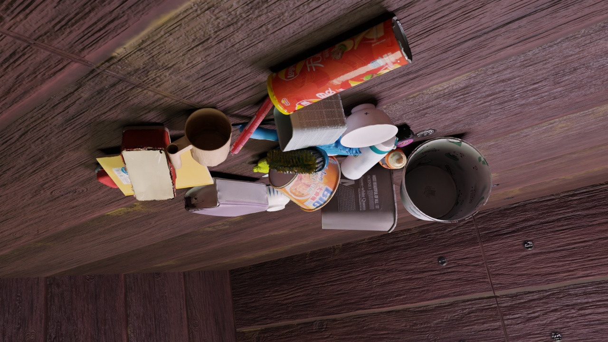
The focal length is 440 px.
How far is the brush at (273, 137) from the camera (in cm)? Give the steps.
Edges: (240, 131), (359, 150)
True size parallel to the image plane ≈ 25.8 cm
Apparent size = √((359 - 240)² + (150 - 131)²) = 121 px
Distance = focal length × true size / apparent size = 440 × 25.8 / 121 = 93.8 cm
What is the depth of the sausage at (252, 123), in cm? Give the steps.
Edges: (271, 100), (232, 154)
True size parallel to the image plane ≈ 12.4 cm
Apparent size = √((271 - 232)² + (154 - 100)²) = 67 px
Distance = focal length × true size / apparent size = 440 × 12.4 / 67 = 81.4 cm
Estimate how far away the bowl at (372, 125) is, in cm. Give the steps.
Edges: (344, 131), (397, 131)
True size parallel to the image plane ≈ 10.9 cm
Apparent size = 397 - 344 = 53 px
Distance = focal length × true size / apparent size = 440 × 10.9 / 53 = 90.5 cm
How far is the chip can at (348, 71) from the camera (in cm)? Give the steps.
Edges: (269, 97), (406, 38)
True size parallel to the image plane ≈ 22.7 cm
Apparent size = √((406 - 269)² + (97 - 38)²) = 149 px
Distance = focal length × true size / apparent size = 440 × 22.7 / 149 = 67.0 cm
